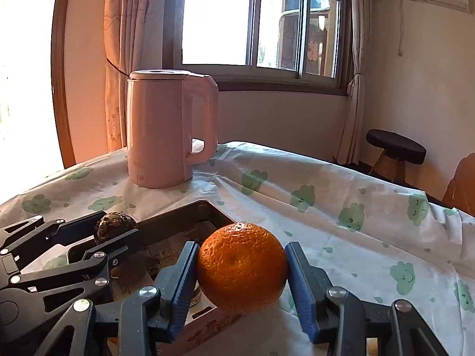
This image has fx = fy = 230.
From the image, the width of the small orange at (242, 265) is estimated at 42 mm.
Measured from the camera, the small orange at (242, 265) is 95 mm away.
